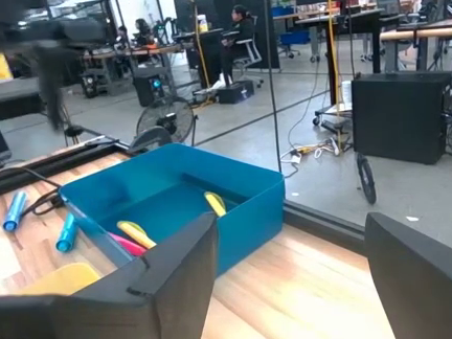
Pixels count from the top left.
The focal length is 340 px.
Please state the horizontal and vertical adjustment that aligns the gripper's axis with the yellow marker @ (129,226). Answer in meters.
Left 0.179 m, down 0.162 m.
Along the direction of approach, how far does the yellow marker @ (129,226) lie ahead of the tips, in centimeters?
28.2 cm.
